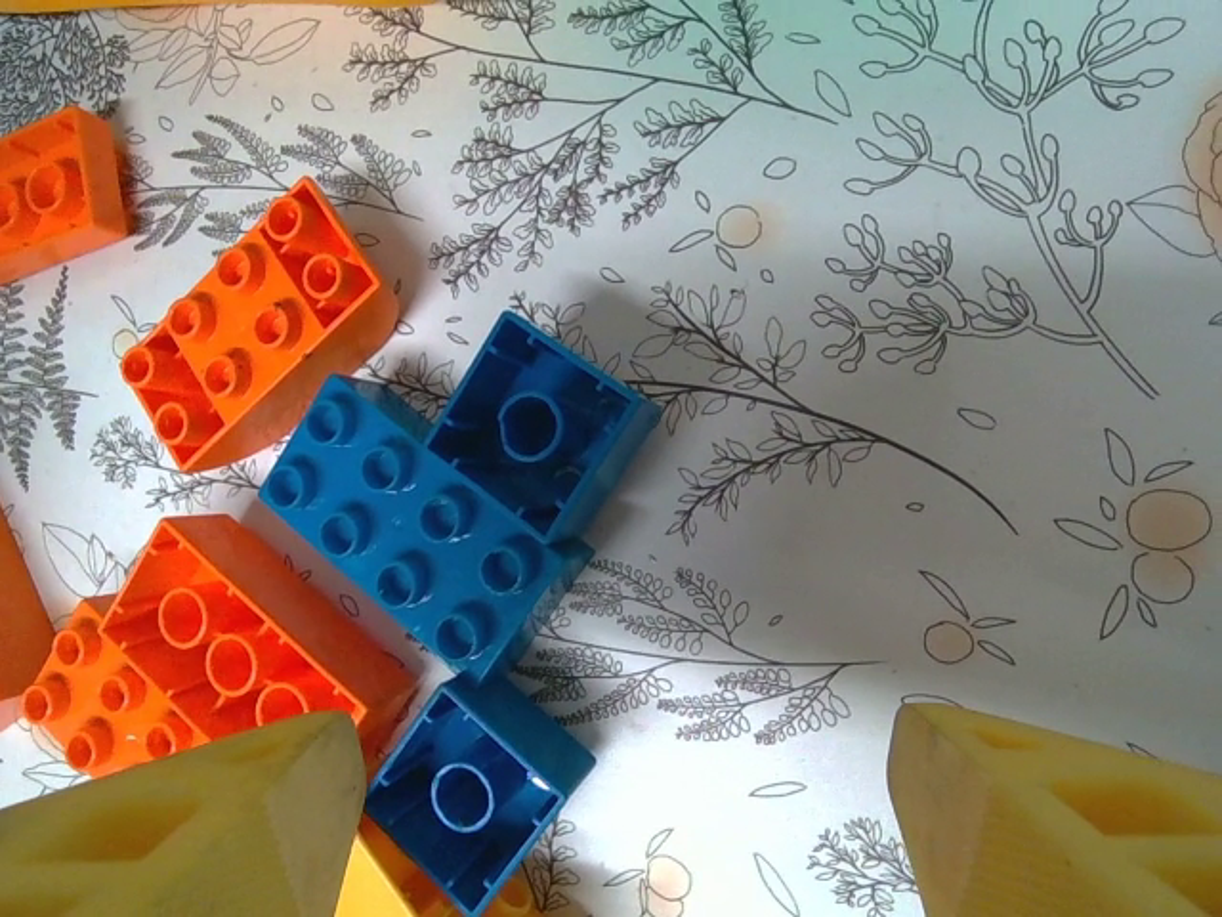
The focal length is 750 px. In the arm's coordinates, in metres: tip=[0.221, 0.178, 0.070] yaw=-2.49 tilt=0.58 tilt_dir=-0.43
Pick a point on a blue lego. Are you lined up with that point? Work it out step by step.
Blue lego: pixel (485, 768)
Spot straight below the gripper: (708, 653)
Gap right in the picture ≈ -0.039 m
Gap up in the picture ≈ -0.019 m
Picture right, in the arm's axes = (cos(yaw), sin(yaw)) = (cos(-2.49), sin(-2.49)) = (-0.795, -0.606)
Picture up, in the arm's axes = (-sin(yaw), cos(yaw)) = (0.606, -0.795)
Move = gap right * picture right + gap up * picture up = -0.039 * (-0.795, -0.606) + (-0.019) * (0.606, -0.795) = (0.019, 0.039) m
Target = tip + move = (0.221, 0.178) + (0.019, 0.039) = (0.240, 0.217) m
Length of the move = sqrt(0.019^2 + 0.039^2) = 0.043 m
Lined up (within 0.02 m)? 0.043 >= 0.02, so no
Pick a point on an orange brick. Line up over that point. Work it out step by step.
Orange brick: pixel (62, 201)
Spot straight below the gripper: (708, 653)
Gap right in the picture ≈ -0.157 m
Gap up in the picture ≈ 0.108 m
Picture right, in the arm's axes = (cos(yaw), sin(yaw)) = (cos(-2.49), sin(-2.49)) = (-0.795, -0.606)
Picture up, in the arm's axes = (-sin(yaw), cos(yaw)) = (0.606, -0.795)
Move = gap right * picture right + gap up * picture up = -0.157 * (-0.795, -0.606) + 0.108 * (0.606, -0.795) = (0.190, 0.009) m
Target = tip + move = (0.221, 0.178) + (0.190, 0.009) = (0.411, 0.187) m
Length of the move = sqrt(0.190^2 + 0.009^2) = 0.190 m
Lined up already (within 0.02 m)? 0.190 >= 0.02, so no
